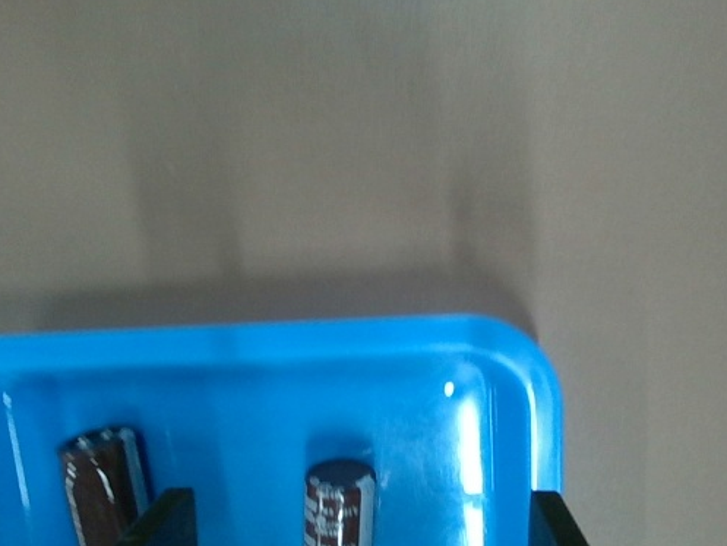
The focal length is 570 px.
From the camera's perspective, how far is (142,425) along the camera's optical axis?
0.255 meters

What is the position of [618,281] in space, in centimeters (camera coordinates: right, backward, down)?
(10.4, -22.6, 0.4)

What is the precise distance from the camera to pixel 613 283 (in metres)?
0.226

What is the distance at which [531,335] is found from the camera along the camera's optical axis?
23.3cm

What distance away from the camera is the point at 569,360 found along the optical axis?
0.762ft

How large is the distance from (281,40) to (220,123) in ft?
0.134

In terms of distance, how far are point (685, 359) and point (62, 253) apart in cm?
26.8

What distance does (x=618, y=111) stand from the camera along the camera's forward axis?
0.219 meters

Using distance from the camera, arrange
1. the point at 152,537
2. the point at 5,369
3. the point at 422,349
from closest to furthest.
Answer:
the point at 152,537 → the point at 422,349 → the point at 5,369

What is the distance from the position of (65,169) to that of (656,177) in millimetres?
242

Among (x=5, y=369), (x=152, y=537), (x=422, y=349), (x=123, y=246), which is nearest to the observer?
(x=152, y=537)

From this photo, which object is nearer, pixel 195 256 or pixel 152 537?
pixel 152 537

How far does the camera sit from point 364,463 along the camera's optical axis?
9.52 inches

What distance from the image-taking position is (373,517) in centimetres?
23.0

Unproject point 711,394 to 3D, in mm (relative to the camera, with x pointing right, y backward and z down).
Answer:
(147, -227, 51)

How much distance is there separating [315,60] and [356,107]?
24mm

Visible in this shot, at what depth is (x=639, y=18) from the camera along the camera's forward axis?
214 millimetres

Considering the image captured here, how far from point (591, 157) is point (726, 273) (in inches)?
2.87

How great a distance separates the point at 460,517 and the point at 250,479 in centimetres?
9.5

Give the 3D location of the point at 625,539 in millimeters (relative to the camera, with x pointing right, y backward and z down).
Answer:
(117, -239, 119)

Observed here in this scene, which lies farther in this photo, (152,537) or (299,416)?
(299,416)

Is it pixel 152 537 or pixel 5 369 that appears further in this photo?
pixel 5 369

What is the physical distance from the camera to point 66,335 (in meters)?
0.221
